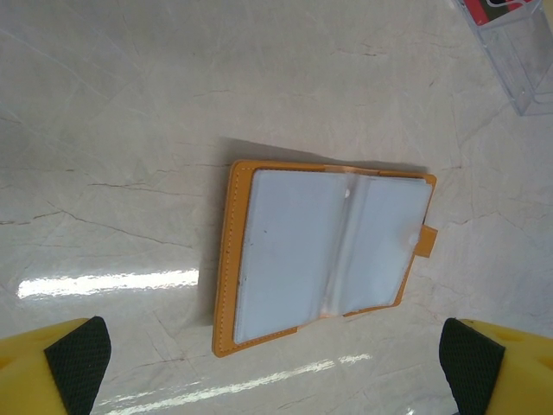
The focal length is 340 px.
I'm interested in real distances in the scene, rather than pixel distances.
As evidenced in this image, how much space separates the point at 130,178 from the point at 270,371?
0.156 meters

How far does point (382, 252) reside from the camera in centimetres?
22.3

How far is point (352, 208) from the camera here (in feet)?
0.664

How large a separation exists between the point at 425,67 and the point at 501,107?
9.7cm

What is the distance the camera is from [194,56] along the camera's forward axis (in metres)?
0.145

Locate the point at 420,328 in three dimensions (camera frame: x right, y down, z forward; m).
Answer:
(0.133, 0.107, 0.300)

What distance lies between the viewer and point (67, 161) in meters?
0.134

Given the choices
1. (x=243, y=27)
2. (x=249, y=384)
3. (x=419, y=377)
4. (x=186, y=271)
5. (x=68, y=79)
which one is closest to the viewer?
(x=68, y=79)

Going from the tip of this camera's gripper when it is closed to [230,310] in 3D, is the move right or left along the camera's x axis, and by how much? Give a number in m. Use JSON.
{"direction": "left", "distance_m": 0.022}

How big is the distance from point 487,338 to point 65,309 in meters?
0.160

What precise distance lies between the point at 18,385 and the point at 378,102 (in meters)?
0.202

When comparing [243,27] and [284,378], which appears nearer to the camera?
[243,27]

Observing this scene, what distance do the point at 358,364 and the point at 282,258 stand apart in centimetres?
14.2

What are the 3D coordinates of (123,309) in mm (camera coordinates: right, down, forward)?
(-71, 49, 163)

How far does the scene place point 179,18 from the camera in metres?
0.138

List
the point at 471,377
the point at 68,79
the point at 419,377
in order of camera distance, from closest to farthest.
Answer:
the point at 471,377, the point at 68,79, the point at 419,377

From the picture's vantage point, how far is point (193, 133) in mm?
154

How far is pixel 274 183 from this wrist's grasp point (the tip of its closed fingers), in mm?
90

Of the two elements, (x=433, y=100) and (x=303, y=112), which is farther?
(x=433, y=100)

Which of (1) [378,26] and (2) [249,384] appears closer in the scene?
(1) [378,26]

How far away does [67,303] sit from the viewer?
15.0cm

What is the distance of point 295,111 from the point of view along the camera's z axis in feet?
0.577

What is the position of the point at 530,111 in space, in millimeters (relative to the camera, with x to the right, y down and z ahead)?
(216, -81, 280)

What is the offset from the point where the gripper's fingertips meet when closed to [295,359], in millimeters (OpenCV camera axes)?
(15, 68, 140)

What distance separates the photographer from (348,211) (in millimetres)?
201

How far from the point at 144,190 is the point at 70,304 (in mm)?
61

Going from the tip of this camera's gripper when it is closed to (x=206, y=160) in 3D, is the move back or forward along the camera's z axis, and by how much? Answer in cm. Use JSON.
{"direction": "forward", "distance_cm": 6.8}
